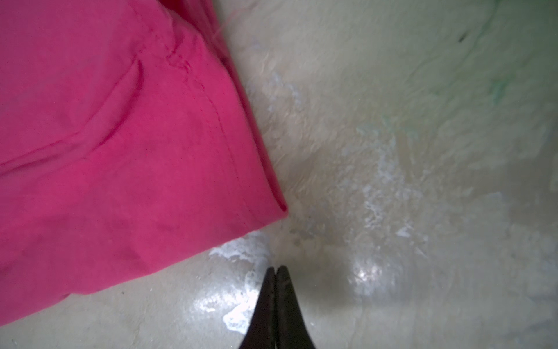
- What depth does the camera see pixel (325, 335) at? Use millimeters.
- Approximately 102 mm.
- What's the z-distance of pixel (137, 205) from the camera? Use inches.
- Depth: 4.1 in.
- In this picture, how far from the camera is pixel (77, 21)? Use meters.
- About 0.100 m from the camera.
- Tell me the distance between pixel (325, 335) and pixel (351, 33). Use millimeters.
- About 141 mm.
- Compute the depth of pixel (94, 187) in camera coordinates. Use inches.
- Roughly 4.2 in from the viewpoint.
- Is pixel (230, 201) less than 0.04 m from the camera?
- no
